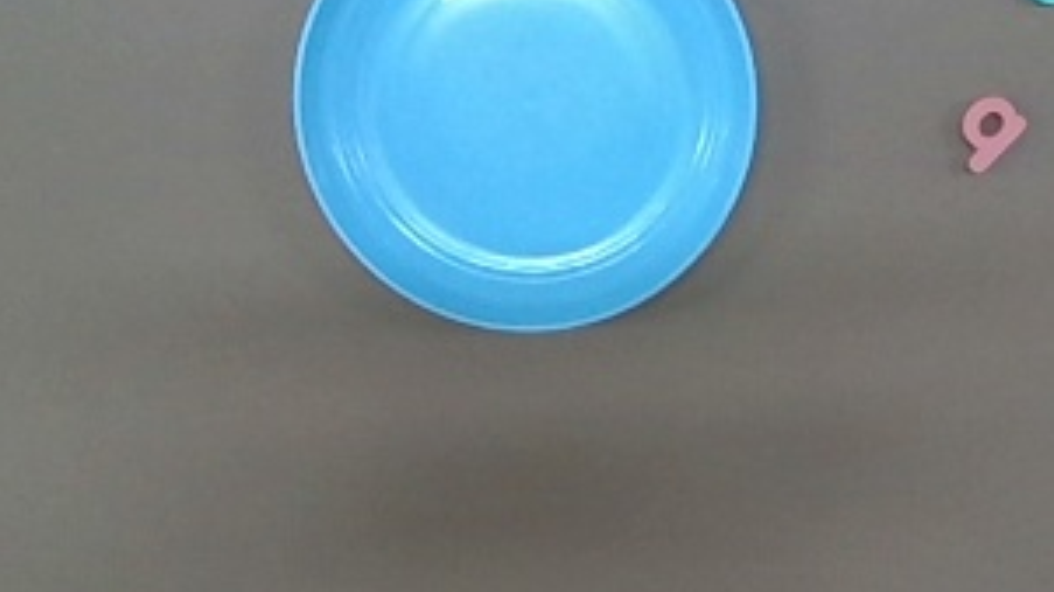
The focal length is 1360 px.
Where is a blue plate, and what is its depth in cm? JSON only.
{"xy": [530, 103], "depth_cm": 60.0}
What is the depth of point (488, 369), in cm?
62.5
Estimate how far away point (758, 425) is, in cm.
63.3
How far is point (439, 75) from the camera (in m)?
0.596
